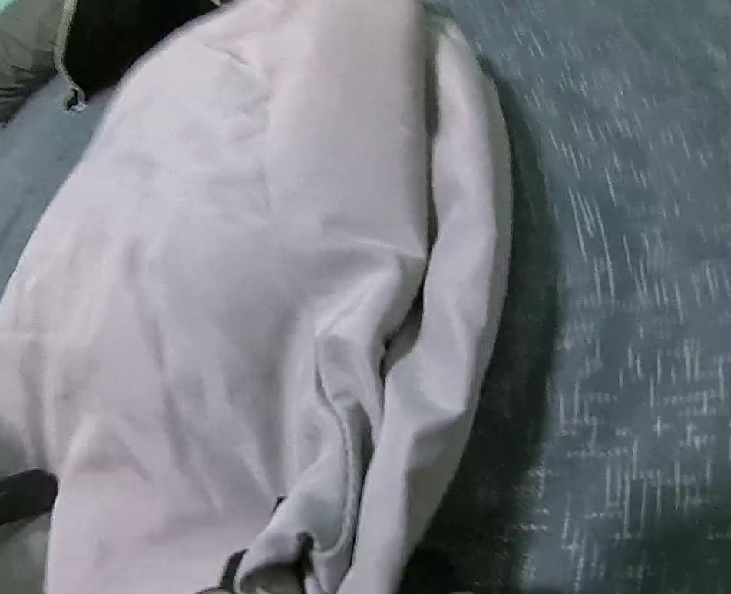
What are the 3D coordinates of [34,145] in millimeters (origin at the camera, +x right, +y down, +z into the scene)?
(-525, -279, 602)

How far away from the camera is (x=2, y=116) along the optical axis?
2.619ft

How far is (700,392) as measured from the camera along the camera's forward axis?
0.112 meters

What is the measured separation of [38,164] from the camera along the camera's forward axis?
1.734 ft

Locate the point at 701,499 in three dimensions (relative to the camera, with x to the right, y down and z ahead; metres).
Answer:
(0.096, 0.050, 0.098)

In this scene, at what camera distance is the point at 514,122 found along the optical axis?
21.3 centimetres

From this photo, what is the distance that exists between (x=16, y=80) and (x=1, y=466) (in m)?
0.998

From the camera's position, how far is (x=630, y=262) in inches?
5.65

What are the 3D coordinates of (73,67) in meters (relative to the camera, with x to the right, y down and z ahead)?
(-0.347, -0.309, 0.453)

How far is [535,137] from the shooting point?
20.3 centimetres

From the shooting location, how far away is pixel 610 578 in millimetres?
99

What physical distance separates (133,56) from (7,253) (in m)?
0.281

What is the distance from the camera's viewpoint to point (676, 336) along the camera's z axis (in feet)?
0.405

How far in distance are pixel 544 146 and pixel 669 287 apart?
0.094 m

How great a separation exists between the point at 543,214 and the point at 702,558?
0.137m

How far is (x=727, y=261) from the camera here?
5.02 inches

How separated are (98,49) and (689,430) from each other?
641 mm
